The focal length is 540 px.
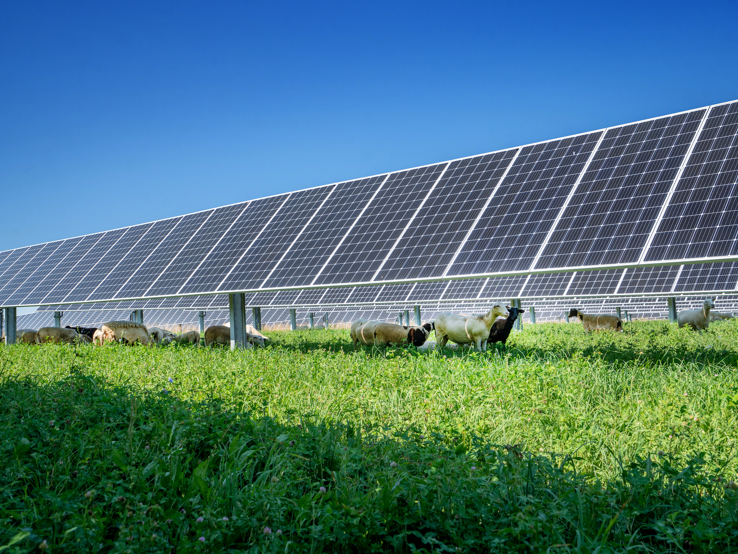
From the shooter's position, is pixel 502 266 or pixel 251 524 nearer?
pixel 251 524

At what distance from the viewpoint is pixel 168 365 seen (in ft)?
37.1

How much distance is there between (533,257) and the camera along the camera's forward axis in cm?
1119

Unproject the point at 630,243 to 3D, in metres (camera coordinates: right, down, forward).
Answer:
(5.07, -0.64, 10.37)

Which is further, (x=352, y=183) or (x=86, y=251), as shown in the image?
(x=86, y=251)

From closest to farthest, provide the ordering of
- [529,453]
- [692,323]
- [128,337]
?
[529,453], [128,337], [692,323]

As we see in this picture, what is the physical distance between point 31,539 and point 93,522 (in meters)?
0.37

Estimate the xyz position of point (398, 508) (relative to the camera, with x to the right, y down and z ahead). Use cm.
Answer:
(23, 179, 419)

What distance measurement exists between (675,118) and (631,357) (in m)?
6.14

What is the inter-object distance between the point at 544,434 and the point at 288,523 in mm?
3196

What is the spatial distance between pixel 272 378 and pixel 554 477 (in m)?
5.93

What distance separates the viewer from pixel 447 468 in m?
4.69

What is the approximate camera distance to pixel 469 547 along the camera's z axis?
3604mm

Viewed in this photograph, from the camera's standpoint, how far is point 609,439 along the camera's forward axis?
18.9 ft

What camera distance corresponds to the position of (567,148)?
46.8ft

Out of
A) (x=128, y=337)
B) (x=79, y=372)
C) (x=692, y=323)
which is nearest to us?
(x=79, y=372)

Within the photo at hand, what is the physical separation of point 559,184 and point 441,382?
22.0 feet

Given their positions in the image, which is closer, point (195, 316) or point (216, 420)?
point (216, 420)

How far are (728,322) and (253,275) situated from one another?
2281cm

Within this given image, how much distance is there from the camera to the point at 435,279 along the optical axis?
12033 millimetres

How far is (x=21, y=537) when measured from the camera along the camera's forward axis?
3.18 metres

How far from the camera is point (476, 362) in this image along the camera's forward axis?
10.7m

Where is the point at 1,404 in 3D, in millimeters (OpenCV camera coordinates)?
(-4718, 1638, 7093)
